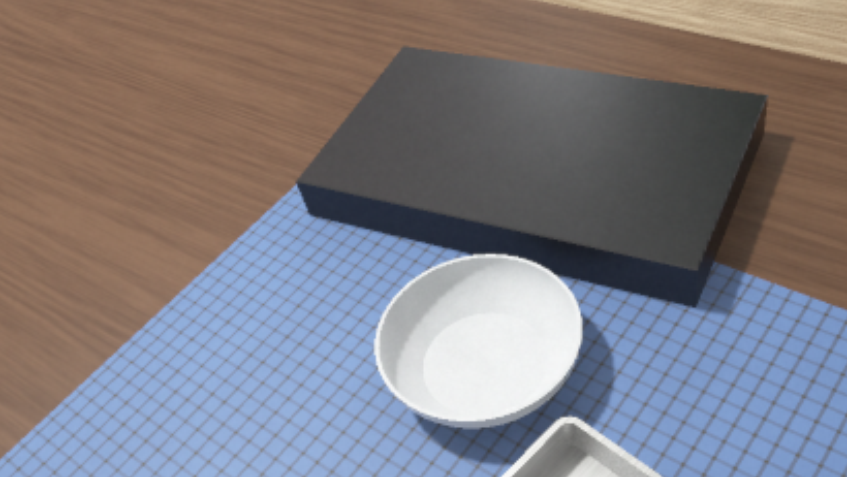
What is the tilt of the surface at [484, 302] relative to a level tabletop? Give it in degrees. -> 40°
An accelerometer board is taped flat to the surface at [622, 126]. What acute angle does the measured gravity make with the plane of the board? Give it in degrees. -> 90°
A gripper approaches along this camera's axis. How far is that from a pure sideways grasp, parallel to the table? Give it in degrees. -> 44°
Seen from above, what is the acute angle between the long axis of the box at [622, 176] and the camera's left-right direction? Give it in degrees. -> 27°
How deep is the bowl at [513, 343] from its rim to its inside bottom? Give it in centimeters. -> 2cm
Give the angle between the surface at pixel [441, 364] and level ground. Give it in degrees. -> 0°
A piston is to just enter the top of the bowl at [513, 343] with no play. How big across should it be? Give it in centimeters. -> 8cm
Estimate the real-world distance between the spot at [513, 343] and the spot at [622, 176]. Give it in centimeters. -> 10cm
